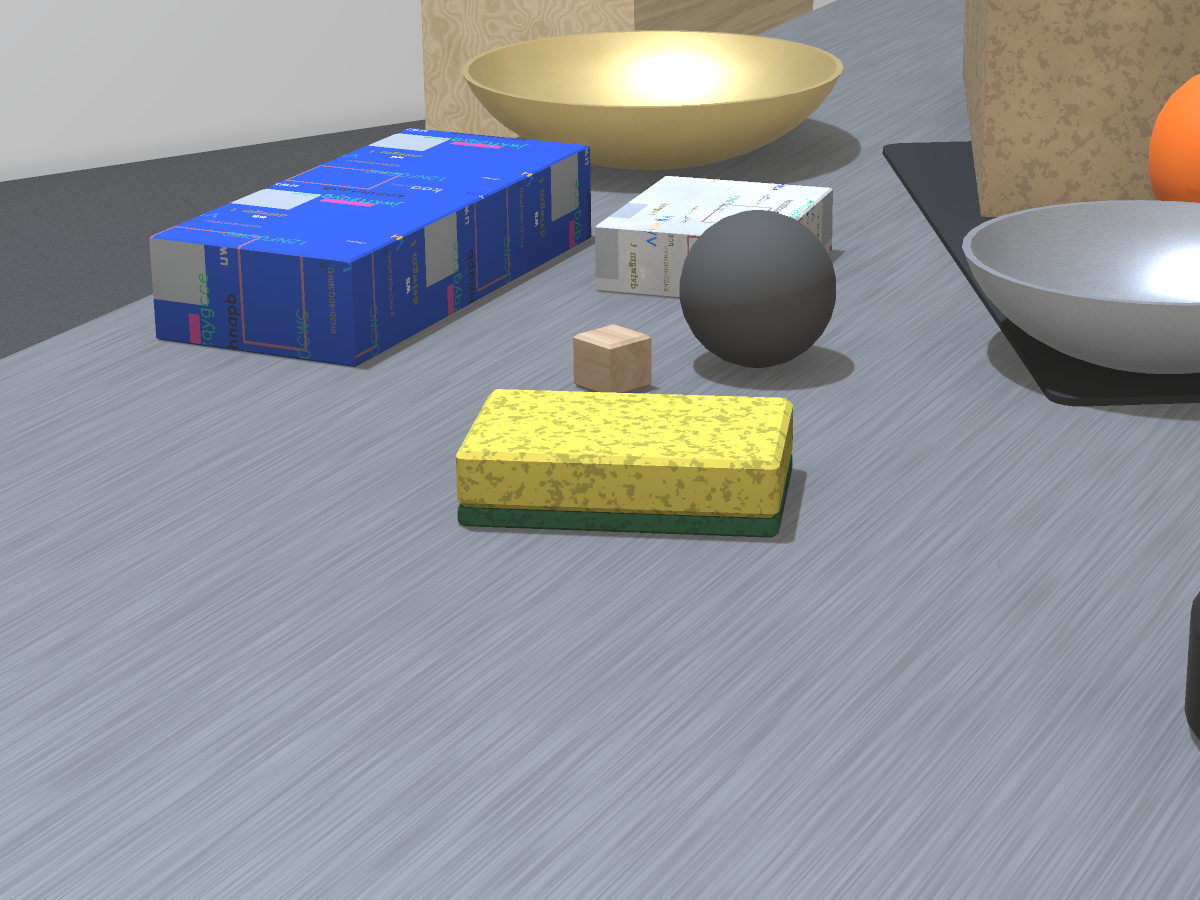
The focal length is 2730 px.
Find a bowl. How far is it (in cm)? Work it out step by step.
Location: (654, 82)
Edges: (479, 100), (823, 100)
Apparent size = 823 - 479 = 344 px
Physical size ≈ 16.0 cm
Distance = focal length * physical size / apparent size = 2730 * 16.0 / 344 = 127.0 cm
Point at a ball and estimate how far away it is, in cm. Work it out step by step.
Location: (757, 288)
Edges: (758, 210), (758, 367)
Apparent size = 367 - 210 = 157 px
Physical size ≈ 5.6 cm
Distance = focal length * physical size / apparent size = 2730 * 5.6 / 157 = 97.4 cm
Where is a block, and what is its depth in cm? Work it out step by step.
Location: (612, 360)
Edges: (573, 358), (650, 358)
Apparent size = 650 - 573 = 77 px
Physical size ≈ 2.7 cm
Distance = focal length * physical size / apparent size = 2730 * 2.7 / 77 = 95.7 cm
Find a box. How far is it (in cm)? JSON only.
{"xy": [370, 245], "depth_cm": 100.4}
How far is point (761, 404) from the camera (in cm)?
87.6
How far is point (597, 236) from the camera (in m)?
1.081
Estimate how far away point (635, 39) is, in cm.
138.8
